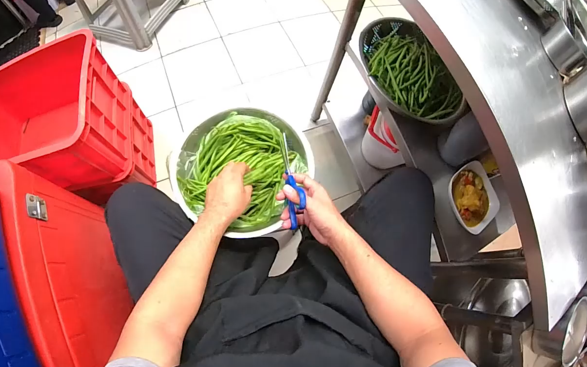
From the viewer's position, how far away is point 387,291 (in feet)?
1.470

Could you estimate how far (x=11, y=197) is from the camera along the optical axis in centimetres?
35.3

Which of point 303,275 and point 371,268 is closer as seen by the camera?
point 371,268

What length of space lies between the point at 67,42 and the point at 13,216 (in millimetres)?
783

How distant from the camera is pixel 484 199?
623 millimetres

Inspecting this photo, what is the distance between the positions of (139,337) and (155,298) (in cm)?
6.8

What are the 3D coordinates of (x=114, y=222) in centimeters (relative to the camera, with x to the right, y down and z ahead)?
(-33.8, 7.3, 49.3)

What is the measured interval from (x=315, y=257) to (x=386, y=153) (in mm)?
427

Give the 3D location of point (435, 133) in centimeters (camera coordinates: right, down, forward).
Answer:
(35.7, -12.3, 67.6)

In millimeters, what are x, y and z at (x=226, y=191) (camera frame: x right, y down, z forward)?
(-125, 14, 548)

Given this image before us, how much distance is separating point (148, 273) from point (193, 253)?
92 millimetres

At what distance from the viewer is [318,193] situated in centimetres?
54.2

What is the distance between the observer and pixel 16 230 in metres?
0.347

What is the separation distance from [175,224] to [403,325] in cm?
43.6

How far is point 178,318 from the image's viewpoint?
39.6cm

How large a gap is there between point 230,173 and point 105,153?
0.393 metres

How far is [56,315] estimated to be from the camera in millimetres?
378

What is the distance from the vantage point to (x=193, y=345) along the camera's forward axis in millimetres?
410

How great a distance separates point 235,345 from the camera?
1.288 feet

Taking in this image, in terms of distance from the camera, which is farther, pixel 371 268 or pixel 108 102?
pixel 108 102

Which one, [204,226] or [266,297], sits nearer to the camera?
[266,297]
